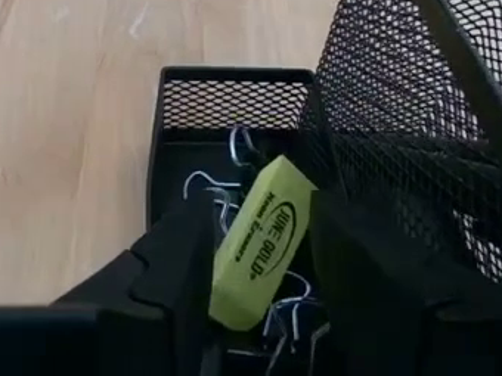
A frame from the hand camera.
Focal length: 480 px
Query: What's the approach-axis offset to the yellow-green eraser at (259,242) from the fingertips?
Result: 0.020 m.
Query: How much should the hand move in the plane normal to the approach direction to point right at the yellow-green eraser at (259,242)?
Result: Right: 0.003 m; down: 0.023 m.
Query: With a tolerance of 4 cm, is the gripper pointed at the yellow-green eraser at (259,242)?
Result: Yes.
